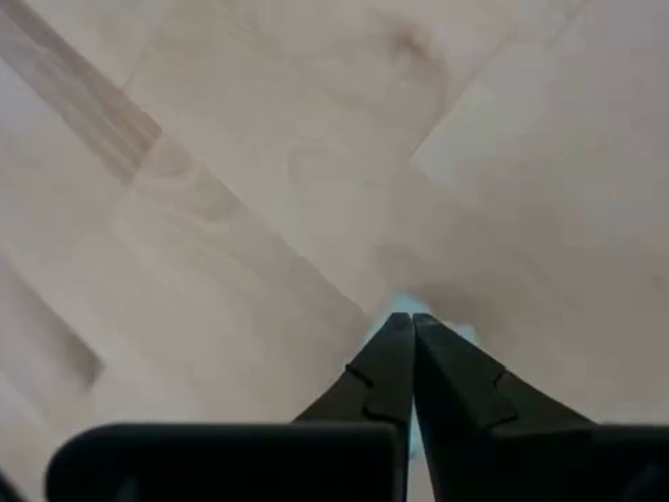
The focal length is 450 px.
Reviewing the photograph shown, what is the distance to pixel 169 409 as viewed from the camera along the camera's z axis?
0.18 m

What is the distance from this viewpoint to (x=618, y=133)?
4.51 inches

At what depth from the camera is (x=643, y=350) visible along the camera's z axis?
0.12m

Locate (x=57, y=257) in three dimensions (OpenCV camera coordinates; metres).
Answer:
(-0.111, 0.003, 0.189)

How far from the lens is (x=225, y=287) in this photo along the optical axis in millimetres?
164

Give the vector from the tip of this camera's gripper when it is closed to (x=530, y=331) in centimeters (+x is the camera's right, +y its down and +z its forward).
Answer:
(4.0, 0.4, 2.1)

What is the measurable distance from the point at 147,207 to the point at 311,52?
0.269 ft

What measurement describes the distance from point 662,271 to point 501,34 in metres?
0.08

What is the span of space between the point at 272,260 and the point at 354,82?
0.207 ft

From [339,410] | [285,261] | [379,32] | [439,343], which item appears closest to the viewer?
[339,410]

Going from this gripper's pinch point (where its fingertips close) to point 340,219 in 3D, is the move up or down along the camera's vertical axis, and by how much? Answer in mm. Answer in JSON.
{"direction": "up", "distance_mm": 29}

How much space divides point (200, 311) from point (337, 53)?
101 millimetres

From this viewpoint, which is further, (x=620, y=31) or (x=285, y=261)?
(x=285, y=261)

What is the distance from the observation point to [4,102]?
187mm

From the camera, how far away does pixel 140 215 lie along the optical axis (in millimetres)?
172

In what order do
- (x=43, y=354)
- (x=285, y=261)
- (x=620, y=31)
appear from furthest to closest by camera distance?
(x=43, y=354), (x=285, y=261), (x=620, y=31)

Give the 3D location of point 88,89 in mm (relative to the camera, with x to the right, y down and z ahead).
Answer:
(-90, -59, 172)

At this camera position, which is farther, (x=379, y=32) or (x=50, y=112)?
(x=50, y=112)

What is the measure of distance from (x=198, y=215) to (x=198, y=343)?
0.05 metres

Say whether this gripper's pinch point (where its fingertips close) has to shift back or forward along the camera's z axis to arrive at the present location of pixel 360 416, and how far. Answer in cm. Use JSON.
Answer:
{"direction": "back", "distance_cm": 4.9}

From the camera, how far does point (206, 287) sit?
0.17 metres

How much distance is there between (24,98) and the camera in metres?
0.18

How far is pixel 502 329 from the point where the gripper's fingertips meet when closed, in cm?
4.0

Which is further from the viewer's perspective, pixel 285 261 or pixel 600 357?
pixel 285 261

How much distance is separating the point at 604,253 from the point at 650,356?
0.03 metres

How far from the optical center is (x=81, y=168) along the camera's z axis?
0.18m

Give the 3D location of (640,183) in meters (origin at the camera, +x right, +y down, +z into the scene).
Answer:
(0.081, -0.018, 0.114)
